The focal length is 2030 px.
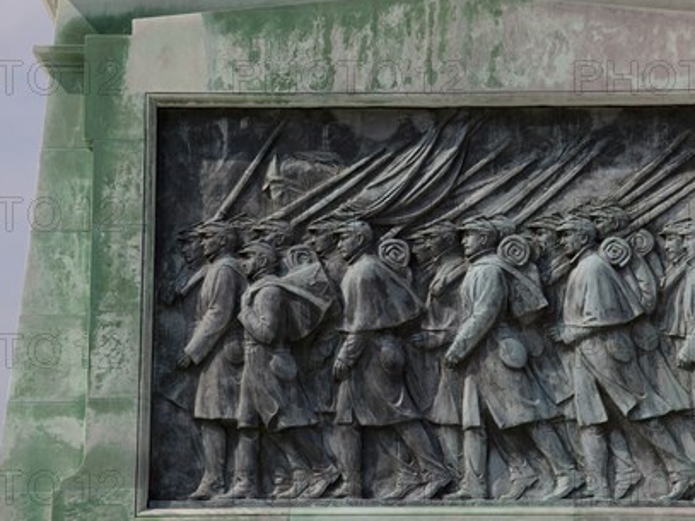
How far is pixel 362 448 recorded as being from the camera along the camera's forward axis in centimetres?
1409

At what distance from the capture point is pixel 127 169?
14.3m

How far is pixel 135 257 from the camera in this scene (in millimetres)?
14222

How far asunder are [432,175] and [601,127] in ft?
4.12

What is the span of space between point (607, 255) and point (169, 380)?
317 cm

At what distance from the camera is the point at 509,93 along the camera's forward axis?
1433cm

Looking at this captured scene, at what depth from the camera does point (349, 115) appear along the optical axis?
14.5m

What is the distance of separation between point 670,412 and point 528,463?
1.04 metres

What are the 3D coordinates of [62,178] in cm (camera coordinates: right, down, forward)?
(-204, -59, 1464)

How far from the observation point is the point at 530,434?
1406 centimetres

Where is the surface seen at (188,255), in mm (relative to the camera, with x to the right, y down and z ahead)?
(-1118, -36, 14369)

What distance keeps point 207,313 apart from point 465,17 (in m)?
2.77

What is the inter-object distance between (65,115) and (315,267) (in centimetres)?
217

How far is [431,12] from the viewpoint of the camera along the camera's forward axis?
14.5 meters

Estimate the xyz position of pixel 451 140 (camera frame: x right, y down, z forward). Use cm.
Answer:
(74, -85, 1441)

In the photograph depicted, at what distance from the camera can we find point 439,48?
1441 centimetres

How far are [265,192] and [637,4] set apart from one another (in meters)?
2.99

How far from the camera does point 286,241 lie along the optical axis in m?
14.3
